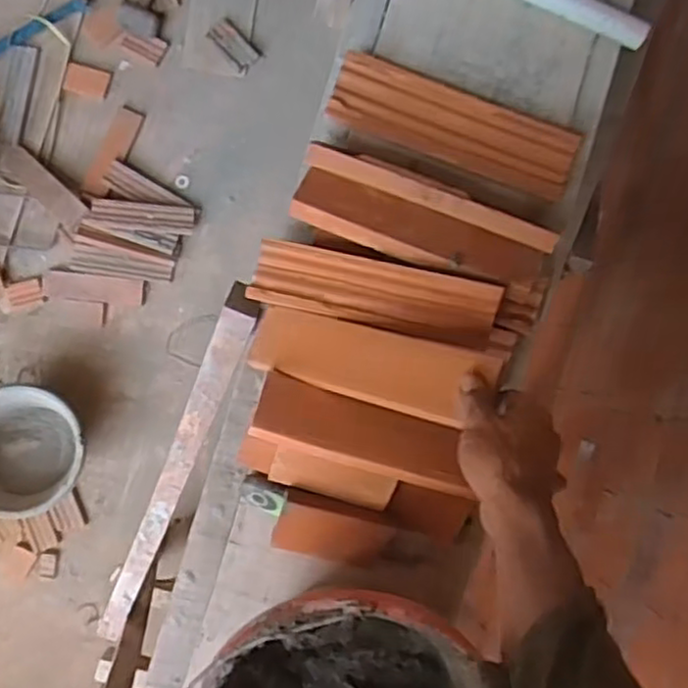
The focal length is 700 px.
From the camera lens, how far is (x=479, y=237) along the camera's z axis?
64.8 centimetres

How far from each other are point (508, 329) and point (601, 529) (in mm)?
448

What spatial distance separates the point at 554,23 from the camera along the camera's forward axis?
0.672 meters

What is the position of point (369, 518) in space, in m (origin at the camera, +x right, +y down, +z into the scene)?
(0.024, 0.163, 0.648)

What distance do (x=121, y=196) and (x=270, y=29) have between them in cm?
52.0

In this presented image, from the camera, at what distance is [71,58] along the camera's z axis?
159.7cm

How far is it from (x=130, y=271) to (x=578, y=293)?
982 mm

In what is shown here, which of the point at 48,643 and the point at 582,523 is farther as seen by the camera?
the point at 48,643

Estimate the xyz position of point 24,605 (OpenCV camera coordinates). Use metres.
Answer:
(-0.767, 0.626, 1.668)

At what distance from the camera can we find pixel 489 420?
48.8cm

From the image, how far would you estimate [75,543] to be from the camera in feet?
5.426

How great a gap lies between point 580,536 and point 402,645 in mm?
484

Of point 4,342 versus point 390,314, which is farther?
point 4,342

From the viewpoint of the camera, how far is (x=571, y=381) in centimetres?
122.4

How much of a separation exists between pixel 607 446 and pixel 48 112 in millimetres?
1391

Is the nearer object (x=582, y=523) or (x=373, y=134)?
(x=373, y=134)

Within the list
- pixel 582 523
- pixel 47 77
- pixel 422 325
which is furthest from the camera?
pixel 47 77

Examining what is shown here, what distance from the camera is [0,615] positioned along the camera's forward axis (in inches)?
65.73

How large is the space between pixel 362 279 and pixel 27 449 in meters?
1.193

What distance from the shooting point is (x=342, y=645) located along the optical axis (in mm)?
608

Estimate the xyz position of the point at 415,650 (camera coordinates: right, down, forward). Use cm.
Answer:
(6.4, 27.7, 63.1)

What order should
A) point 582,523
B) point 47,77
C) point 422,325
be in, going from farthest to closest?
point 47,77 → point 582,523 → point 422,325

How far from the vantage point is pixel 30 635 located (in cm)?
167.7
